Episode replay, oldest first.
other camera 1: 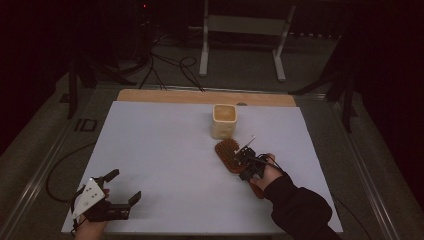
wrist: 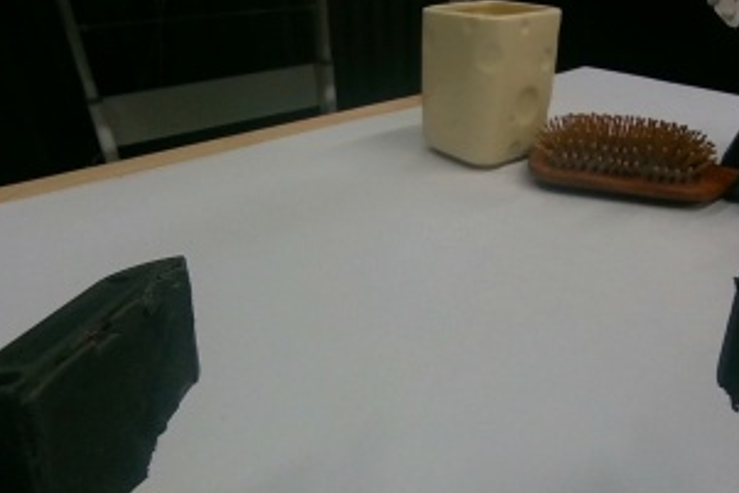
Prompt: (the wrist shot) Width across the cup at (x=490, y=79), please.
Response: 0.098 m

